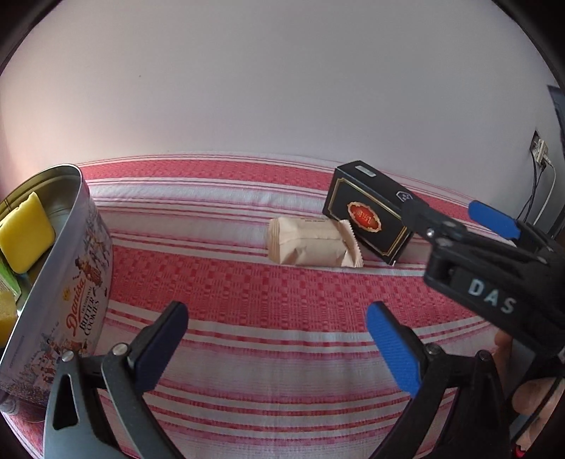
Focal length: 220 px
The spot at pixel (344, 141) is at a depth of 0.299m.
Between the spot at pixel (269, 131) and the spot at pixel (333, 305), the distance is 0.254m.
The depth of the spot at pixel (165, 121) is 0.262m.
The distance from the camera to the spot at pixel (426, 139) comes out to 0.280m.
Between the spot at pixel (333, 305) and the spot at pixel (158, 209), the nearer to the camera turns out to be the spot at pixel (333, 305).
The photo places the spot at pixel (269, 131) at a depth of 0.287m.
